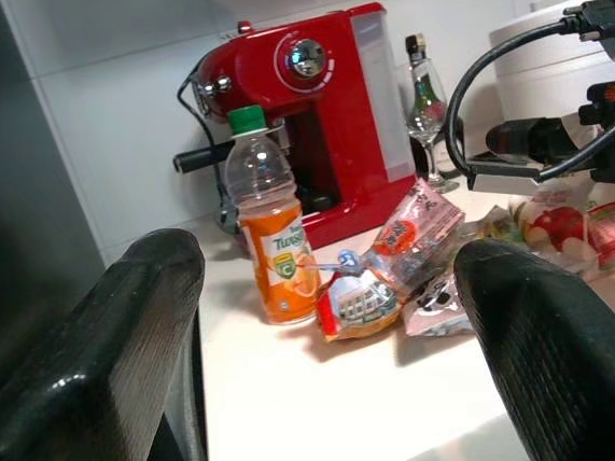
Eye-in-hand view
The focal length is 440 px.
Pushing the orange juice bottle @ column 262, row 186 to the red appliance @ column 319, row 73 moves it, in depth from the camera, farther
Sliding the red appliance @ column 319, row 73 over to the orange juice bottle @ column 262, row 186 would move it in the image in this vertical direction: down.
